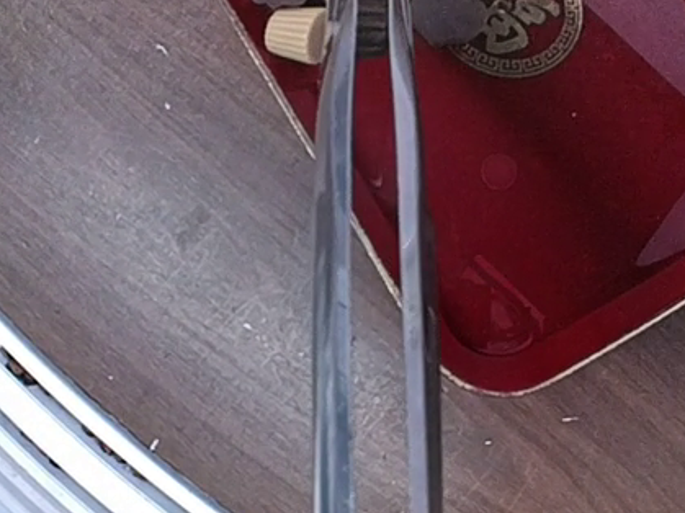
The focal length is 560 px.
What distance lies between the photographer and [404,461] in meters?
0.206

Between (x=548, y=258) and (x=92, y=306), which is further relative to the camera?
(x=92, y=306)

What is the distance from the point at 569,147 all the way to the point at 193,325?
0.502 ft

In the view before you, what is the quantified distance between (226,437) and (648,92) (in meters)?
0.208

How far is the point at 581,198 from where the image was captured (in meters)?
0.183

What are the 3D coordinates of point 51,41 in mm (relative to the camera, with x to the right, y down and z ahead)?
(-125, -93, 204)

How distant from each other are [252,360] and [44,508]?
0.140 meters

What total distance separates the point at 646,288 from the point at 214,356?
6.39 inches

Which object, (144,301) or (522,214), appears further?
(144,301)

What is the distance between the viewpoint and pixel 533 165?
18.4cm

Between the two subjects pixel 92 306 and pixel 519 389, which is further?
pixel 92 306

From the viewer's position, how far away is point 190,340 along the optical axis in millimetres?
208

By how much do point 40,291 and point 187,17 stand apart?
0.422ft

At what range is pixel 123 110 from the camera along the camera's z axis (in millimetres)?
203

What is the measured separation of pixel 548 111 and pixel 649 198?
4.9cm

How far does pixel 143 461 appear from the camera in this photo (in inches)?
8.49

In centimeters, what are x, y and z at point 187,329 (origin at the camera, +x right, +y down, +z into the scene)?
(-6.0, 2.7, 20.7)

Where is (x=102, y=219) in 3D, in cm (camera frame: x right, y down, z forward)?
(-9.6, -1.6, 20.8)

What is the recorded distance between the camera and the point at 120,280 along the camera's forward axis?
8.24 inches

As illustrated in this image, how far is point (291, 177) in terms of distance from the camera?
19.7 centimetres

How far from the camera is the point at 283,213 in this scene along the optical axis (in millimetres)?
198
